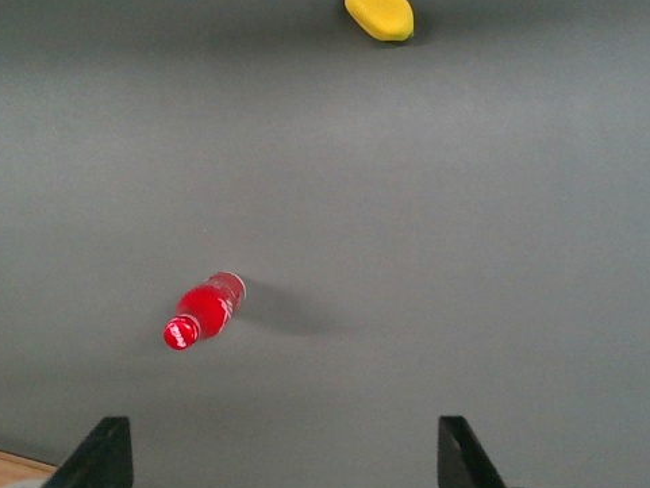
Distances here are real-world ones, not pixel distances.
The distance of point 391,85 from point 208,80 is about 20 cm.
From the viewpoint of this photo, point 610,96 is 58 cm away.
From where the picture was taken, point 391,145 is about 59 cm away.
